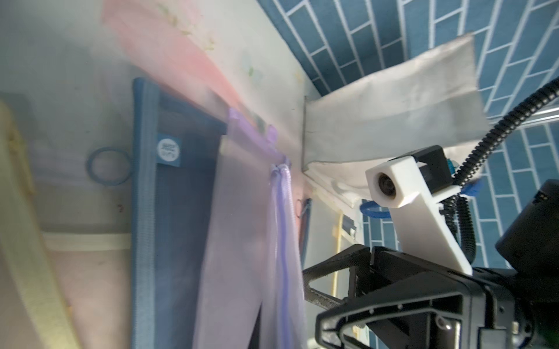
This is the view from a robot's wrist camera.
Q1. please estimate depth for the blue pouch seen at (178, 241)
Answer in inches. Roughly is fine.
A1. 6

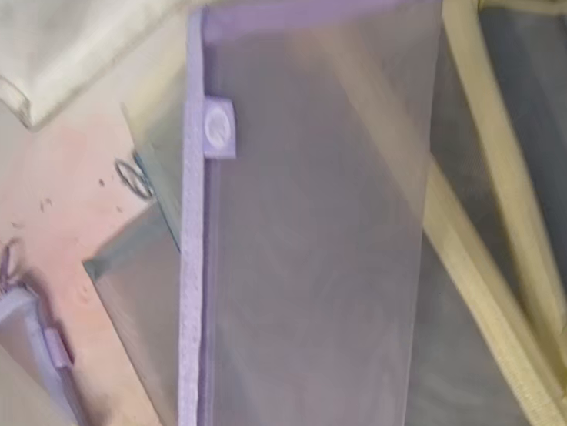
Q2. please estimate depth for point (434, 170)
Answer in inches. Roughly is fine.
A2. 7

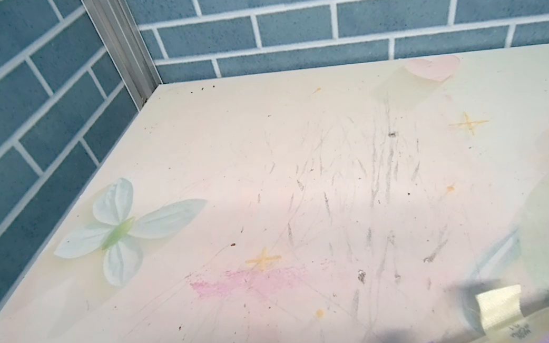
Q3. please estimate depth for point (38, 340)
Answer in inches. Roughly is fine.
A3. 9

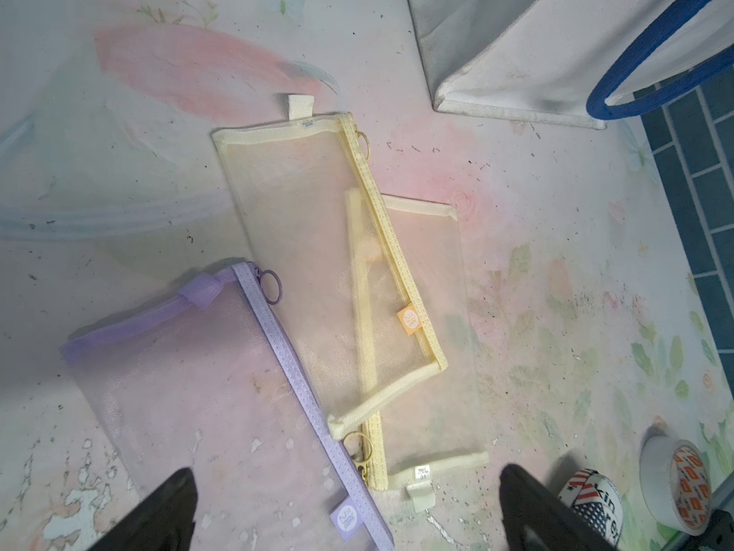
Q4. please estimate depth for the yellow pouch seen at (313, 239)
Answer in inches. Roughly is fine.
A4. 10

